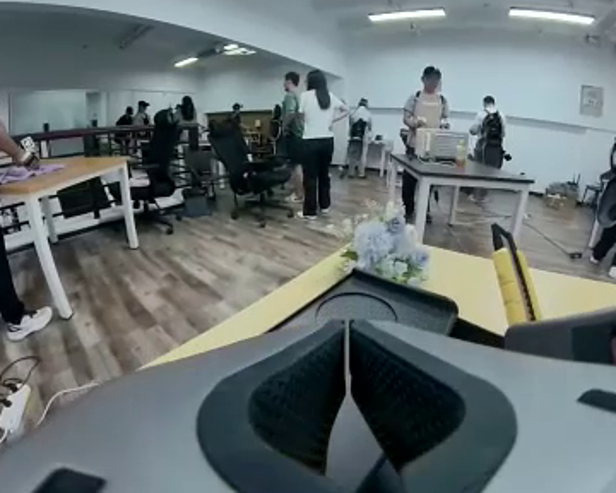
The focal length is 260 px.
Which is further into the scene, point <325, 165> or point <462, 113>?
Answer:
point <462, 113>
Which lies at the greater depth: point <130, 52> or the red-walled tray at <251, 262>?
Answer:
I can't spot any red-walled tray.
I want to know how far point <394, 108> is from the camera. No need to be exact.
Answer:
14 ft
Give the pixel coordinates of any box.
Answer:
<382, 305>
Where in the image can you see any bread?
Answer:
I can't spot any bread.
